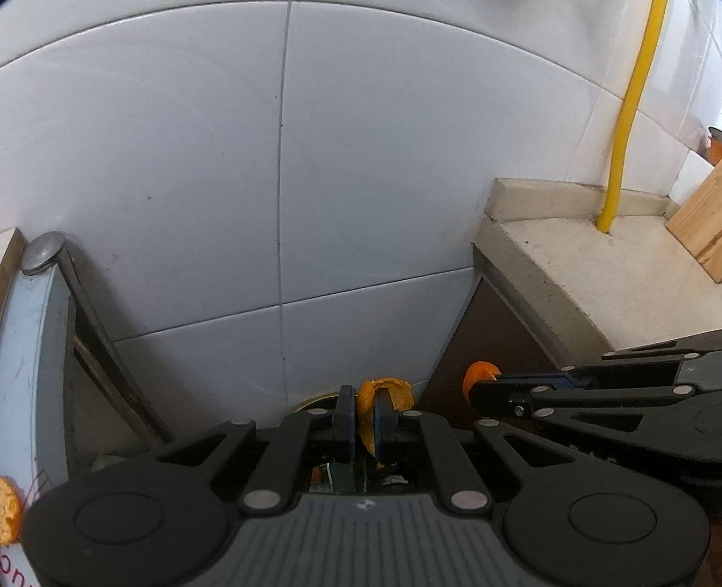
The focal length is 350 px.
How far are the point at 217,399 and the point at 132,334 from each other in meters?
0.14

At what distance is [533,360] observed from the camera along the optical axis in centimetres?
32.5

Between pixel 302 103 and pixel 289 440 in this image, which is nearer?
pixel 289 440

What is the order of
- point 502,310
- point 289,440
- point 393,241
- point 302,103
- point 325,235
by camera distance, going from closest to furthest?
1. point 289,440
2. point 302,103
3. point 325,235
4. point 393,241
5. point 502,310

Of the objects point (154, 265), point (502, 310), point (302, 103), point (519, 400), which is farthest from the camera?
point (502, 310)

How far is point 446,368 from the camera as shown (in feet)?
1.59

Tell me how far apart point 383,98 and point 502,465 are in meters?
0.22

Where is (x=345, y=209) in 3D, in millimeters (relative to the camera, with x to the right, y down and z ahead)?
(-12, -64, 266)

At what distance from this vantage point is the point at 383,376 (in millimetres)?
479

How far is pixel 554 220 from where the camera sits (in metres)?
0.35

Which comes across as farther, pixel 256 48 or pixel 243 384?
pixel 243 384

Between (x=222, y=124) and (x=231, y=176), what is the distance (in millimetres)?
37

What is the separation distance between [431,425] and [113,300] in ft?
0.82

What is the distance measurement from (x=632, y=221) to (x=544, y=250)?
11.45 inches

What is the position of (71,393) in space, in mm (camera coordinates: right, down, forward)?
(-150, 48, 131)

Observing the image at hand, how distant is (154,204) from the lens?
19.6cm

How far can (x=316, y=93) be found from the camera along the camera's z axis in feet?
0.63

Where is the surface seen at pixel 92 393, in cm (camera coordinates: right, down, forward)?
(-26.0, 9.2, 25.8)

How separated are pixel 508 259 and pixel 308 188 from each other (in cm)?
19.5

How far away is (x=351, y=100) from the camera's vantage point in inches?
8.07

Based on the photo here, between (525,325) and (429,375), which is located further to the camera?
(429,375)

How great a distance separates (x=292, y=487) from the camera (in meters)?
0.06

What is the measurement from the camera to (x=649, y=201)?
0.45 meters
